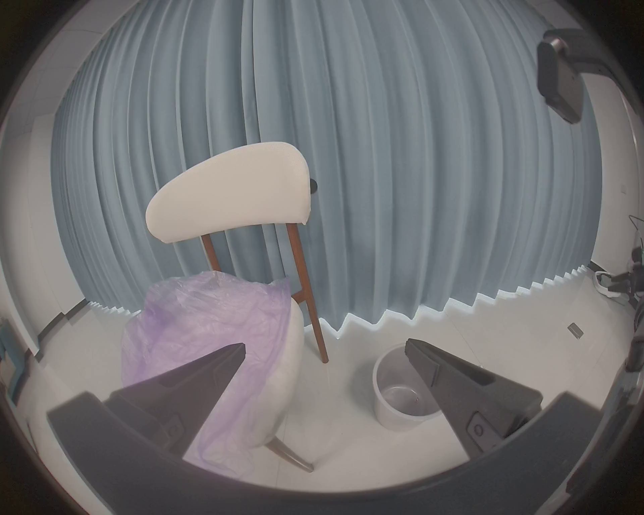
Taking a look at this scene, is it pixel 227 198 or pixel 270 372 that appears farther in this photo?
pixel 227 198

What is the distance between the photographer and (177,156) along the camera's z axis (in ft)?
1.612

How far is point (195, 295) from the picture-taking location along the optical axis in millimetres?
331

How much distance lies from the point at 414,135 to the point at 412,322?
0.836 metres

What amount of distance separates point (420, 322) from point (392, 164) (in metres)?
0.757

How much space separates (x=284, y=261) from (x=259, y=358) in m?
0.452

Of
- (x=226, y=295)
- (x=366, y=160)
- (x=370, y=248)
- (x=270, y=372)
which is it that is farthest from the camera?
(x=370, y=248)

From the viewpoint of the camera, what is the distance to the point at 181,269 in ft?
2.228

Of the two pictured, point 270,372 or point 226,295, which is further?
point 226,295

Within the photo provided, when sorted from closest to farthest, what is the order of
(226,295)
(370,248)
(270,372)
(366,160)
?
(270,372) < (226,295) < (366,160) < (370,248)

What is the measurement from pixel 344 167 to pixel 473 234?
0.676 meters

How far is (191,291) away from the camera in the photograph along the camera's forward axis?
333 mm

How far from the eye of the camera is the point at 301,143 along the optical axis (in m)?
0.532

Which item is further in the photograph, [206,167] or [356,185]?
[356,185]

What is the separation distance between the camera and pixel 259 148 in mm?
319

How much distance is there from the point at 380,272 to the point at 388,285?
155 mm

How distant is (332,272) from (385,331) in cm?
41.8

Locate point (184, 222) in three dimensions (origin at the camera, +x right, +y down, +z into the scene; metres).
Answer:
(-0.385, -0.100, 0.400)

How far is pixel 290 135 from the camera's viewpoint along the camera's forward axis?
53.0 centimetres

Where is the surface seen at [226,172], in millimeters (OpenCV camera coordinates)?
(-224, -201, 349)

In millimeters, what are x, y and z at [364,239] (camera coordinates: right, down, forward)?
(168, -73, 686)

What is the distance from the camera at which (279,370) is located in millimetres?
241

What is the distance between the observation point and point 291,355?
0.279 metres
